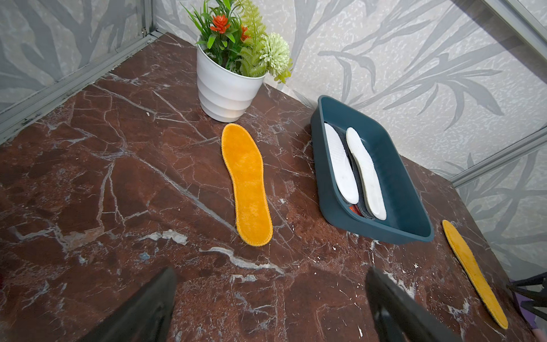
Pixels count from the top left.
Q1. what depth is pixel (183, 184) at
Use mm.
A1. Somewhere near 292 mm.

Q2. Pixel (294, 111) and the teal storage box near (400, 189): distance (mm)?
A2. Close to 332 mm.

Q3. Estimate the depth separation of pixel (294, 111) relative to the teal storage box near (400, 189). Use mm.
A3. Pixel (294, 111) is farther by 81 mm.

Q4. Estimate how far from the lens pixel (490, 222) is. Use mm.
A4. The depth is 666 mm.

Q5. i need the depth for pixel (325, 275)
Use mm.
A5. Looks like 310 mm.

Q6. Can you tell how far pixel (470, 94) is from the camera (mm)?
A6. Around 571 mm.

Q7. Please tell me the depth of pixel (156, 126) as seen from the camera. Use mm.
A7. Pixel (156, 126) sits about 329 mm away.

